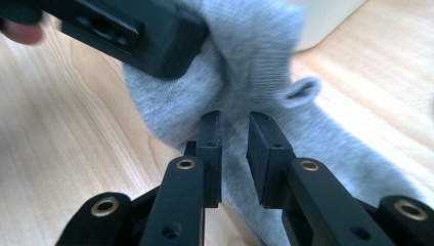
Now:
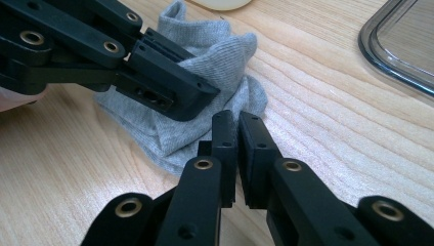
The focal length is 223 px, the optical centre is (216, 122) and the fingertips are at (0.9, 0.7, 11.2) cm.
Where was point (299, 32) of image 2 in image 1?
[371, 86]
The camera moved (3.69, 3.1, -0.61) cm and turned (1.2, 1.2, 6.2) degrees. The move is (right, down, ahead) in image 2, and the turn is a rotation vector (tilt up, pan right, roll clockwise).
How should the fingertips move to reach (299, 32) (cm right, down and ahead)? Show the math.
Match in image 1: (371, 86)
Lens distortion: small
Without the rotation = (371, 86) rotated by (-1.2, -1.2, -6.2) degrees = (359, 75)
Disparity in x = 359 - 299 = 60 px
Pixels from centre = 359 - 216 = 143 px
Depth = (focal length * move right - pixels from centre * move ahead) / disparity = (223 * 3.69 - 143 * (-0.61)) / 60 = (822.87 - (-87.23)) / 60 = 910.1 / 60 = 15.2 cm
Right of the camera = (x - centre x) * depth / focal length = (299 - 216) * 15.2 / 223 = 5.7 cm
Down from the camera = (y - centre y) * depth / focal length = (32 - 122) * 15.2 / 223 = -6.1 cm
From the fingertips = (right, down, depth) - fingertips = (5.7, -6.1, 15.2) - (0.9, 0.7, 11.2) = (4.8, -6.8, 4.0) cm
Would closing now pinch that exact spot? no
